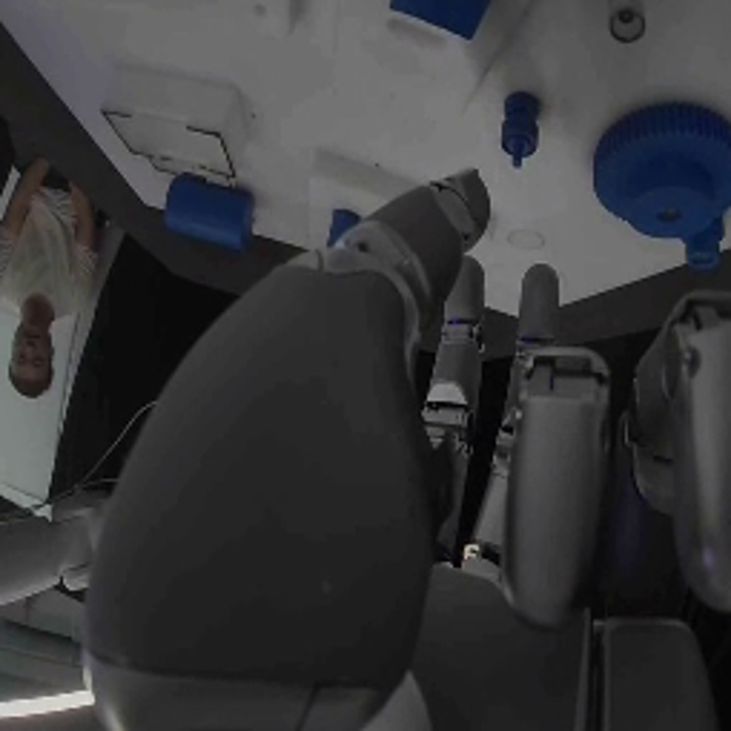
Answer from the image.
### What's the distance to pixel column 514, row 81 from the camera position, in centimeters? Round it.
Its depth is about 12 centimeters.

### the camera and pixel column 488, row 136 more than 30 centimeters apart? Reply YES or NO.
NO.

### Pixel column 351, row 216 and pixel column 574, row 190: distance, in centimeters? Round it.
I'd say 12 centimeters.

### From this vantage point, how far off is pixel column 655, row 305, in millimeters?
I'd say 254 millimeters.

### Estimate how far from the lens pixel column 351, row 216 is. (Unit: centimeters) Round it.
About 22 centimeters.

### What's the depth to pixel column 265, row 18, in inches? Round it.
4 inches.

